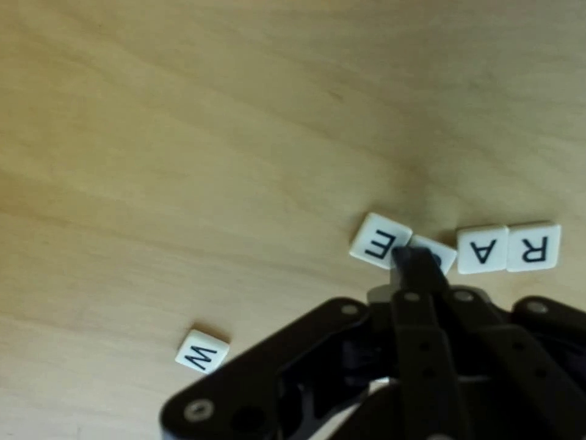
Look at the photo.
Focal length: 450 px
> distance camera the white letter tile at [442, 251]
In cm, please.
16.4 cm
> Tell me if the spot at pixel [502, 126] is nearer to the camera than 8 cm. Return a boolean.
false
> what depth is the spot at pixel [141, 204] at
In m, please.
0.170 m
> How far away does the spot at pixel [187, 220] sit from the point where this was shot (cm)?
17.2 cm
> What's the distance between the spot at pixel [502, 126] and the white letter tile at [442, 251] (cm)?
4.9 cm
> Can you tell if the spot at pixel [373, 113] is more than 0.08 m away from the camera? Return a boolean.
true
